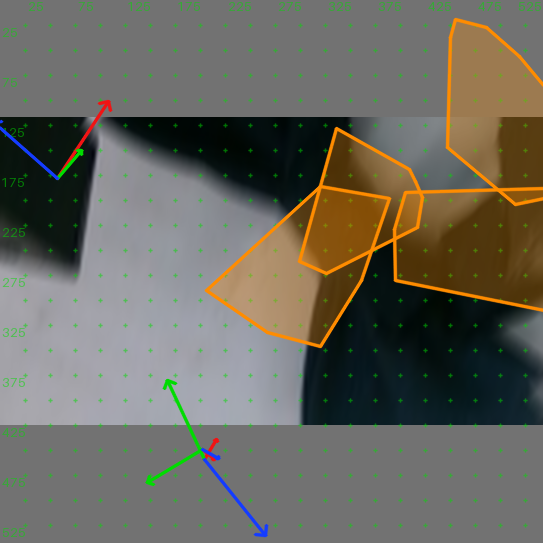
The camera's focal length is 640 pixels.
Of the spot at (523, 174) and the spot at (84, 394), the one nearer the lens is the spot at (523, 174).
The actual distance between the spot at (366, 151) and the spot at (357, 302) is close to 3.2 centimetres.
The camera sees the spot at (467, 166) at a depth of 12.6 centimetres.
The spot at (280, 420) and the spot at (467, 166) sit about 7.0 centimetres from each other.
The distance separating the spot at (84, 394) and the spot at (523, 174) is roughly 11.3 centimetres.
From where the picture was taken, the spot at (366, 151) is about 13.0 centimetres away.
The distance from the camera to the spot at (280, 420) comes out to 14.8 centimetres.
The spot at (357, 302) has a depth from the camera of 12.0 centimetres.
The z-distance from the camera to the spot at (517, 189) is 8.6 centimetres.
